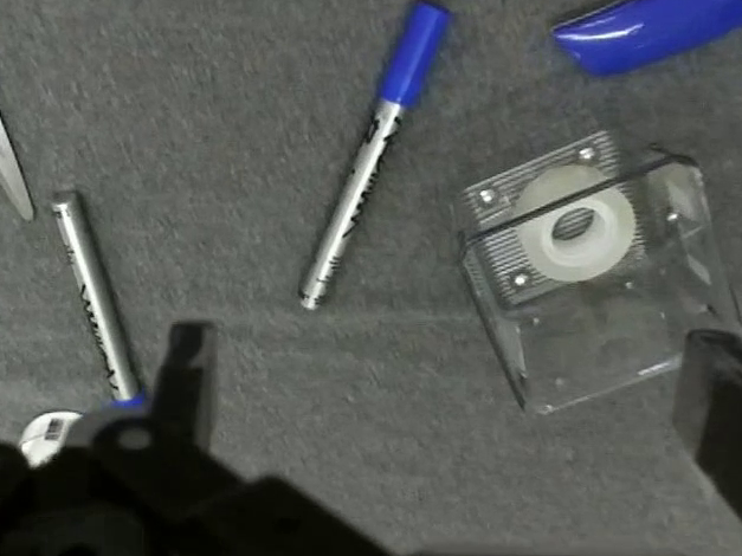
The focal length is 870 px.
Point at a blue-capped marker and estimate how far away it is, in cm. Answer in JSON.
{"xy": [417, 50], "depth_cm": 39.0}
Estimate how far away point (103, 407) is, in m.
0.500
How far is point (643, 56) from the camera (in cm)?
39.3
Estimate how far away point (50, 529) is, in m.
0.108
